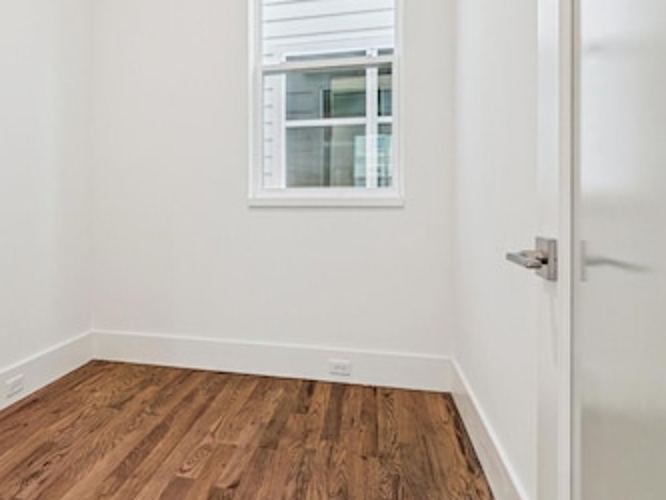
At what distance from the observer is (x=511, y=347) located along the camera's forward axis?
169 cm

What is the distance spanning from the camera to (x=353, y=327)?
9.40 ft

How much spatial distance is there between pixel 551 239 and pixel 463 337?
166 centimetres

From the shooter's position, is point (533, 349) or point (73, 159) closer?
point (533, 349)

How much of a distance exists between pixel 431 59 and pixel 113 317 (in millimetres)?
2371

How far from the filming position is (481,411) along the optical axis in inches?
83.4

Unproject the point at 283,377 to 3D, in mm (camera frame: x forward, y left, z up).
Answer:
(2885, 310, -698)

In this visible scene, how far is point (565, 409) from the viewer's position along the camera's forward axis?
911mm

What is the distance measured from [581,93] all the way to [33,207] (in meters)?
2.50

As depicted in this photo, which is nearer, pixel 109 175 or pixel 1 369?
pixel 1 369

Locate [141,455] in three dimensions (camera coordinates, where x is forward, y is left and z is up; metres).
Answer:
(1.90, 0.75, -0.78)

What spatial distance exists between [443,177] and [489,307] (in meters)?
0.98

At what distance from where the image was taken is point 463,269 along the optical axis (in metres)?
2.55

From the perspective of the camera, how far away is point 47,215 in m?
2.52

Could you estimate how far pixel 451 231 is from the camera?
280 cm

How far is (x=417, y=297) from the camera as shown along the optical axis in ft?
9.29

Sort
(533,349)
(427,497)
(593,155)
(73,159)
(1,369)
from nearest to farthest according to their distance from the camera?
(593,155)
(533,349)
(427,497)
(1,369)
(73,159)

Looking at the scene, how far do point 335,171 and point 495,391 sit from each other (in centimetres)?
149

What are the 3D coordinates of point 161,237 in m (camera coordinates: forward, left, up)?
(2.93, 1.06, 0.08)

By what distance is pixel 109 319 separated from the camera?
297cm

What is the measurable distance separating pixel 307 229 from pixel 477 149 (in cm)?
105

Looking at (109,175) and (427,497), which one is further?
(109,175)

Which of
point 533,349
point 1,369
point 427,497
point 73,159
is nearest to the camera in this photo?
point 533,349
